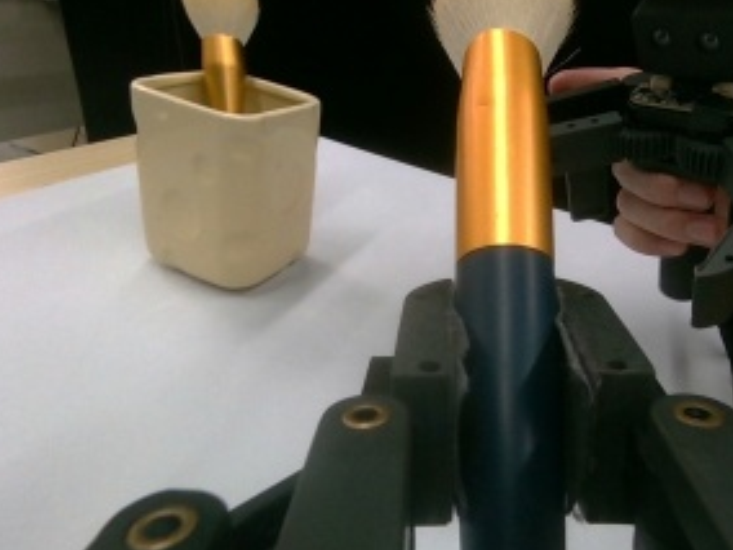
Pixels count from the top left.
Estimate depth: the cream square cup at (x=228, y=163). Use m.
0.294
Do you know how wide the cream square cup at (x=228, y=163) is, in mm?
96
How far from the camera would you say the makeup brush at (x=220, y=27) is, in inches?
12.9
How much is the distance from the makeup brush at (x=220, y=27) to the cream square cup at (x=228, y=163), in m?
0.097
